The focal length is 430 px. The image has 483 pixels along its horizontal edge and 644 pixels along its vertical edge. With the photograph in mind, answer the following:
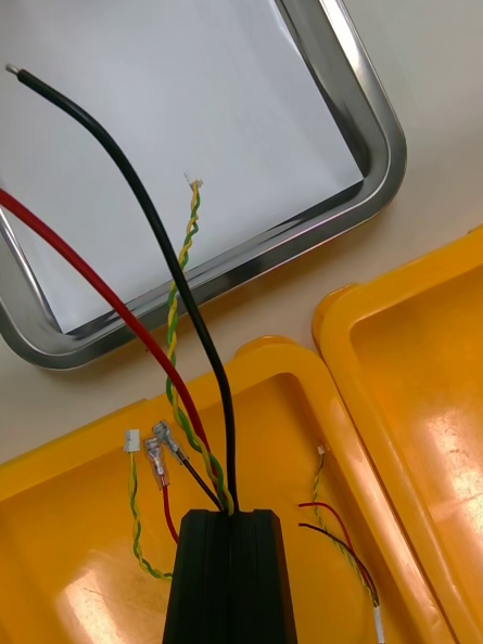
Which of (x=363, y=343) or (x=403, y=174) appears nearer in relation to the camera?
(x=403, y=174)

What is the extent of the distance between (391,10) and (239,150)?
12.3cm

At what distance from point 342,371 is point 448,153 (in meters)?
0.16

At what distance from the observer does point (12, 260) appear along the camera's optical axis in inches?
10.49

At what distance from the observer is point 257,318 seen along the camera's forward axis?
278 millimetres

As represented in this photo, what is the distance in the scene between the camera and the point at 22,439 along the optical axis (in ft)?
0.96

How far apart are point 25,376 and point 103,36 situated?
0.730 feet

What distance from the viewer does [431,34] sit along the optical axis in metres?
0.26

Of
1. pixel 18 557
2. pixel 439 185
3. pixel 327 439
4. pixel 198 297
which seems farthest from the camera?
pixel 18 557

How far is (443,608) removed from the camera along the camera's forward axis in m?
0.23

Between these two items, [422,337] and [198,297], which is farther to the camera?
[422,337]

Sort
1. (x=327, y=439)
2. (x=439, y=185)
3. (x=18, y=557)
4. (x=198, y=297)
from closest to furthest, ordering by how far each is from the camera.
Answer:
1. (x=327, y=439)
2. (x=198, y=297)
3. (x=439, y=185)
4. (x=18, y=557)

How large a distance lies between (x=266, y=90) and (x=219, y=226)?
0.09m

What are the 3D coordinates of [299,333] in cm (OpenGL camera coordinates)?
(3.7, -0.7, -28.0)

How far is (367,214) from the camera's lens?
0.24 metres

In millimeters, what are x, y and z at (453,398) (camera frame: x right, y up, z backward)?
(138, -50, -282)

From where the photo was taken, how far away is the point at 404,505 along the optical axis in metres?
0.23

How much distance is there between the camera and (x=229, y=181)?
26.4 centimetres

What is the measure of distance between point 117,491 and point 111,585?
0.237 feet

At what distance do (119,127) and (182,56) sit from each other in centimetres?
5.7

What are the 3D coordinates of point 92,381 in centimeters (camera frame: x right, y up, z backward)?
(-10.0, -4.0, -28.5)

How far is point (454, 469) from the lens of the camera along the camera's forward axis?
28.8 cm

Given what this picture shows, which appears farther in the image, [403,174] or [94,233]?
[94,233]
